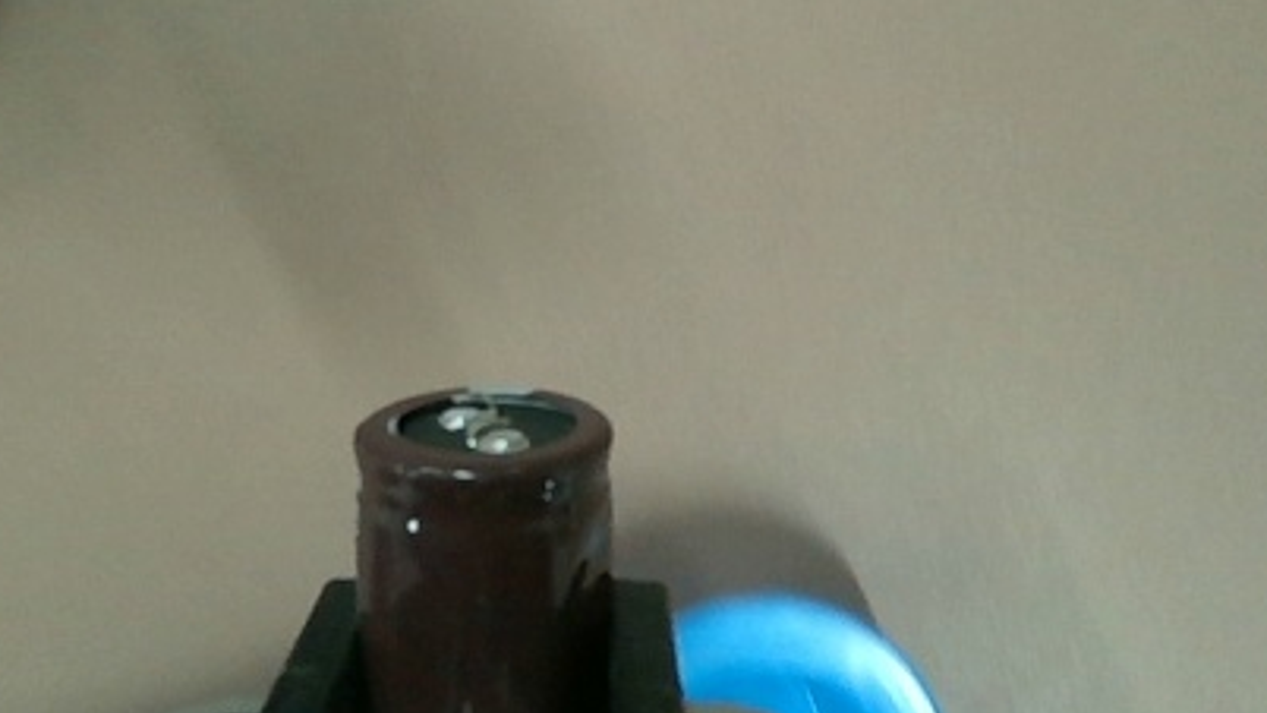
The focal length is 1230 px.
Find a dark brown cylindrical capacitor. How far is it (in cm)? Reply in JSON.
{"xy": [480, 569], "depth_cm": 13.0}
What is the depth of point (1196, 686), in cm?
27.4
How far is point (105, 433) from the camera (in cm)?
28.2
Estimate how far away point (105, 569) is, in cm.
28.5
